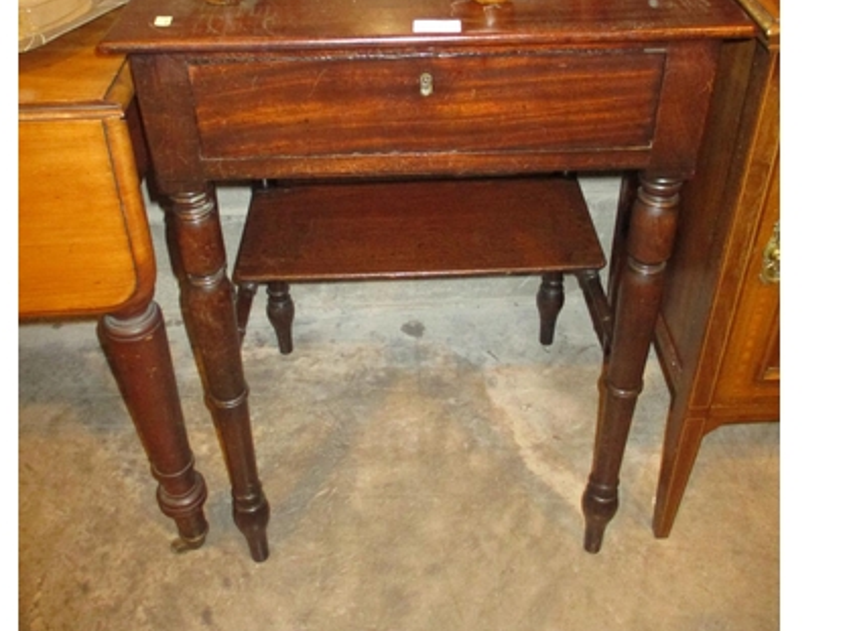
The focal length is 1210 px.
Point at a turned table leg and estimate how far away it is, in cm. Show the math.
Location: (628, 343)
Opposite edges: (588, 550), (661, 177)
Span in pixels = sqrt((661 - 588)^2 + (550 - 177)^2) = 380 px
Physical span ≈ 39.8 cm
Distance = focal length * physical span / span in pixels = 1210 * 39.8 / 380 = 126.7 cm
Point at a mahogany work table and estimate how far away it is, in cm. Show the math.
Location: (431, 106)
Opposite edges: (151, 136), (711, 82)
Span in pixels = sqrt((711 - 151)^2 + (136 - 82)^2) = 563 px
Physical span ≈ 52.0 cm
Distance = focal length * physical span / span in pixels = 1210 * 52.0 / 563 = 111.8 cm
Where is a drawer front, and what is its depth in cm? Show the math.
Location: (427, 104)
Opposite edges: (196, 108), (659, 96)
Span in pixels = sqrt((659 - 196)^2 + (108 - 96)^2) = 463 px
Physical span ≈ 42.4 cm
Distance = focal length * physical span / span in pixels = 1210 * 42.4 / 463 = 110.8 cm
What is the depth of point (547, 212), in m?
1.464
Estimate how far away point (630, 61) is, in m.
1.089
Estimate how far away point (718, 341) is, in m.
1.286
